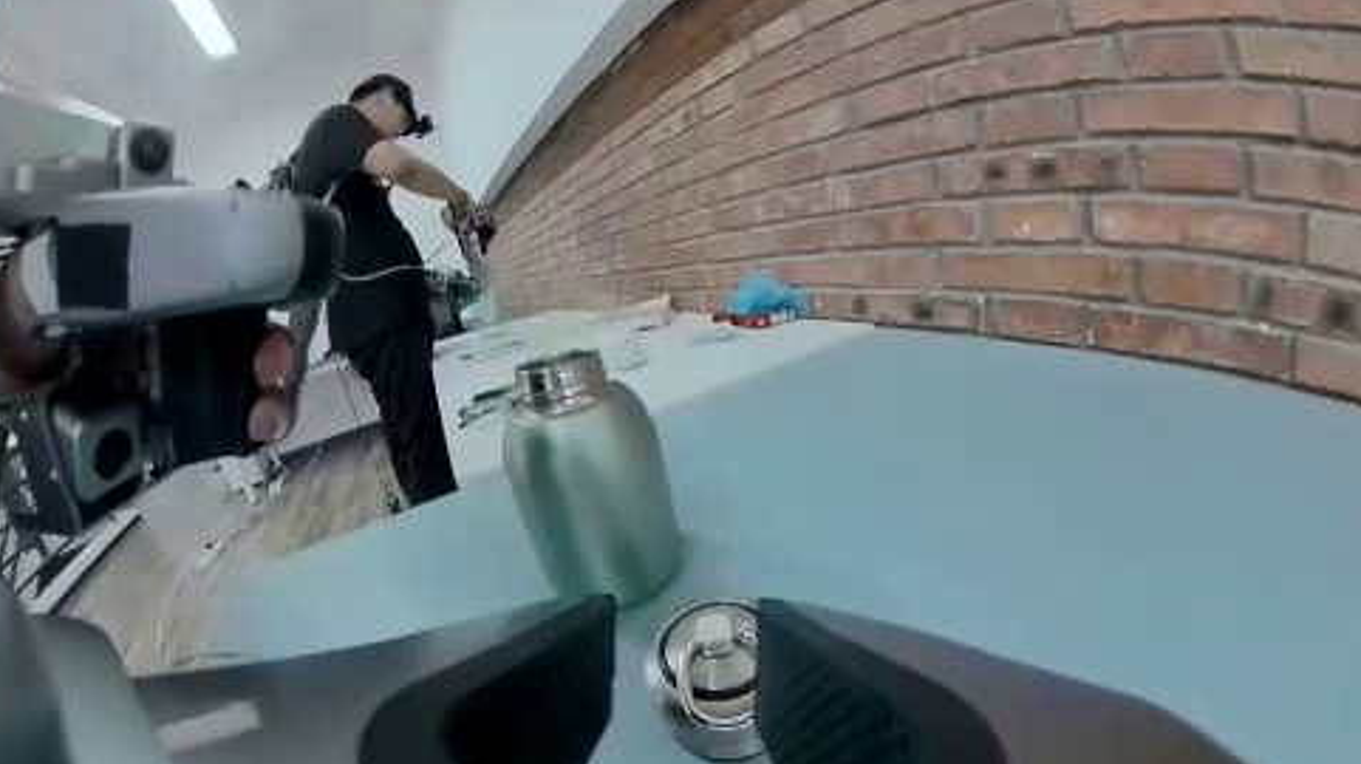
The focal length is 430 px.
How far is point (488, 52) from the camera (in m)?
1.267
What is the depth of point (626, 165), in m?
0.989
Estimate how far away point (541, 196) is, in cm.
154.9
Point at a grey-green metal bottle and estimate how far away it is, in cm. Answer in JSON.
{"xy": [584, 448], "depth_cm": 17.0}
